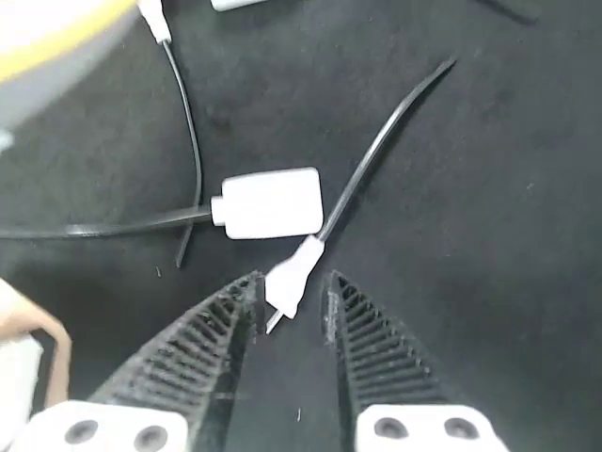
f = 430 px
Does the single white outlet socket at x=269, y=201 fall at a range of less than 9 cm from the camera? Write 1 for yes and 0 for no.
0
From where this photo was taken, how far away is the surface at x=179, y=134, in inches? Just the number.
9.2
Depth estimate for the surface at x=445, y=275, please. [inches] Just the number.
8.9
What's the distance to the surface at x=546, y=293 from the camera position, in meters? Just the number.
0.223
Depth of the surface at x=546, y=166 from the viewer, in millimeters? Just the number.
225
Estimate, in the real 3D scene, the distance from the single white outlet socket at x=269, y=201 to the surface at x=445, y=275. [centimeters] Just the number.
10.0
